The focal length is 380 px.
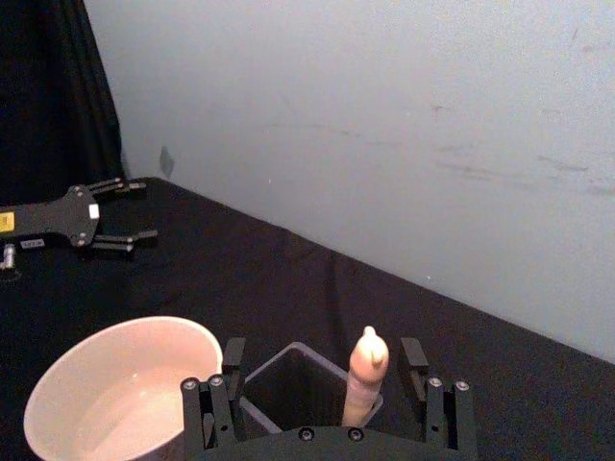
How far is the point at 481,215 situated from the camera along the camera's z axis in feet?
1.337

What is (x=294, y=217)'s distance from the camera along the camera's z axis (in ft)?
2.017

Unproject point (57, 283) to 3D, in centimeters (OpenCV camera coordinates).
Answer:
(-33.3, 7.1, 50.4)

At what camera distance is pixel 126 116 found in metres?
0.886

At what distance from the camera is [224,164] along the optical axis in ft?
2.274

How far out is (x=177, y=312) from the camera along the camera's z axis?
0.447 meters

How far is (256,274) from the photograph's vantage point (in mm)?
516

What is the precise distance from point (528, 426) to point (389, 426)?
0.114 m

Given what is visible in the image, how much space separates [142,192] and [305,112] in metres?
0.238

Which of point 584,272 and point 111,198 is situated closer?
point 584,272

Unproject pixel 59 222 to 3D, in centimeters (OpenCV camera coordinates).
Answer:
(-23.7, -0.8, 36.1)

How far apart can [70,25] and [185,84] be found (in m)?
0.367

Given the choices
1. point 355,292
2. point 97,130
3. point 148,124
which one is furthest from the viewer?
point 97,130

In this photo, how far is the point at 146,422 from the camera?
30.5 cm

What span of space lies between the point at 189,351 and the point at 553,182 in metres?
0.362

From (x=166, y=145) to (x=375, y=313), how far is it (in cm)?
60.1

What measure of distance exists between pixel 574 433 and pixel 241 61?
587 mm

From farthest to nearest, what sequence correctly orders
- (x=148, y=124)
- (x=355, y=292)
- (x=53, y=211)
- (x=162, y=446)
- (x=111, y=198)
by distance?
(x=148, y=124) > (x=355, y=292) > (x=111, y=198) > (x=53, y=211) > (x=162, y=446)

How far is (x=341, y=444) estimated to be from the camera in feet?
0.315

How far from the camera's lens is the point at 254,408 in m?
0.186

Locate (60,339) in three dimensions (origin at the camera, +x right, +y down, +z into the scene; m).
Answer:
(-0.269, 0.119, 0.411)

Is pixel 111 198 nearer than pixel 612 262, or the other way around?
pixel 612 262

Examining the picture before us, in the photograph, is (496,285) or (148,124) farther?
(148,124)
